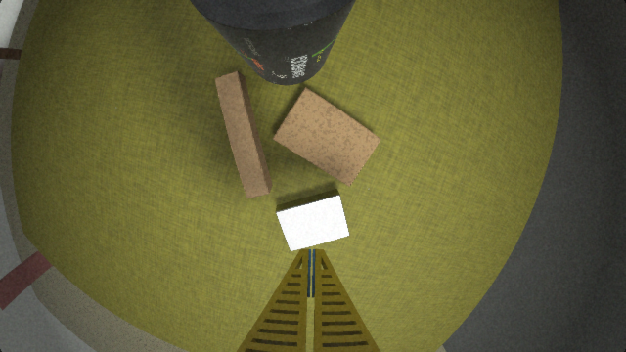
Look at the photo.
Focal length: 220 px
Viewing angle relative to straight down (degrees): 15 deg
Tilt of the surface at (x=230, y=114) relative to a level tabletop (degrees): 0 deg
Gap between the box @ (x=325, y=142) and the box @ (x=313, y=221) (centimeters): 0.9 centimeters
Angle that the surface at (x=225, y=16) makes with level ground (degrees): 45 deg
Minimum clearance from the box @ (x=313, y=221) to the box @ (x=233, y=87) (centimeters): 1.9 centimeters
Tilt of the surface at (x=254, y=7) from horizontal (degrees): 0 deg
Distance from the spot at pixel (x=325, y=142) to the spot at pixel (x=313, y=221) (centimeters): 6.6 centimeters
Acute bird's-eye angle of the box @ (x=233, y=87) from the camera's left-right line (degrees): 77 deg
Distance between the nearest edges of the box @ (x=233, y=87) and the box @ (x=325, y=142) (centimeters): 1.2 centimeters
